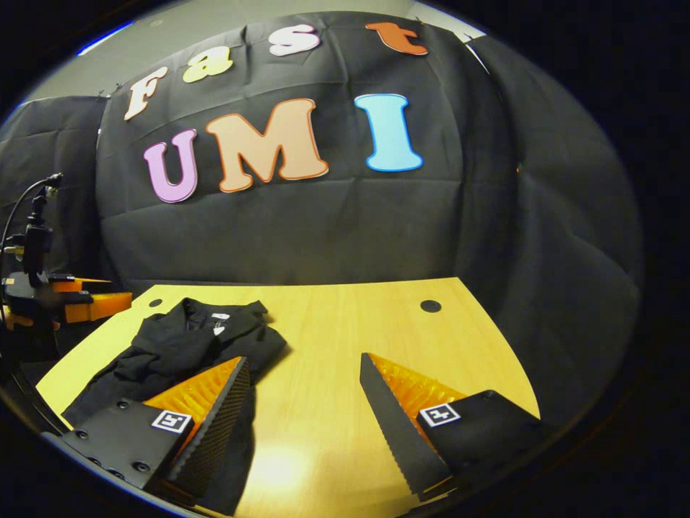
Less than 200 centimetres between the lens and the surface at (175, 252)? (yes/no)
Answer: yes
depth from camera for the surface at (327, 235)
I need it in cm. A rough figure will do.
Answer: It's roughly 72 centimetres from the lens.
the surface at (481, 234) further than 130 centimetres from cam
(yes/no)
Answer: no
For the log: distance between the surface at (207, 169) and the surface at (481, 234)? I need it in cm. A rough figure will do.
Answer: I'd say 92 centimetres.
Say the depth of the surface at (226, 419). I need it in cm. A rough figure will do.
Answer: The depth is 7 centimetres.
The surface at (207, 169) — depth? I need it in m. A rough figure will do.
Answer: It's about 0.64 metres away.
